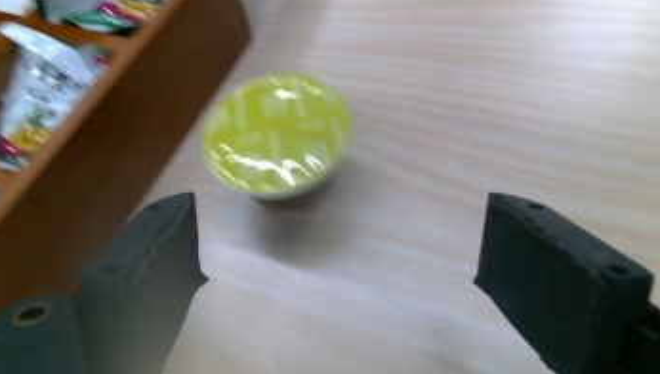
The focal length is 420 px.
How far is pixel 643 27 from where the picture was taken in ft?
0.651

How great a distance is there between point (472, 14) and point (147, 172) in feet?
0.577

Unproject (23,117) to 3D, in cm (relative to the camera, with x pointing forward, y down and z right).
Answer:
(16.1, -2.9, -12.5)

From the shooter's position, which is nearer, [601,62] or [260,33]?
[601,62]

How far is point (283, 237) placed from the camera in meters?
0.163

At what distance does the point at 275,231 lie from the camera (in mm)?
165

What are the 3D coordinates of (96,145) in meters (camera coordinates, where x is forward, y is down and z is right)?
(0.146, -0.015, -0.085)

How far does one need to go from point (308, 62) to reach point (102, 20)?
0.312 ft

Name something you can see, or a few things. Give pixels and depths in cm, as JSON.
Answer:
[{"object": "yellow-lidded cup", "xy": [277, 136], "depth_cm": 14.6}]

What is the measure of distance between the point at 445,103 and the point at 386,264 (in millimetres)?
80

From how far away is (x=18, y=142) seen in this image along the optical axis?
0.475 ft

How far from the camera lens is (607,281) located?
66 millimetres

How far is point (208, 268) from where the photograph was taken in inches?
6.29

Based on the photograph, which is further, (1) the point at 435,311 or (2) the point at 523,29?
(2) the point at 523,29

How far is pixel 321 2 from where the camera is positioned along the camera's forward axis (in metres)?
0.233

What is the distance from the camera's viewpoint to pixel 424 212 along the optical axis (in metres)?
0.163

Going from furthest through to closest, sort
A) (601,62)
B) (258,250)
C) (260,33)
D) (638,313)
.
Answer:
(260,33) → (601,62) → (258,250) → (638,313)

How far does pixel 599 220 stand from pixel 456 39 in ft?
0.346
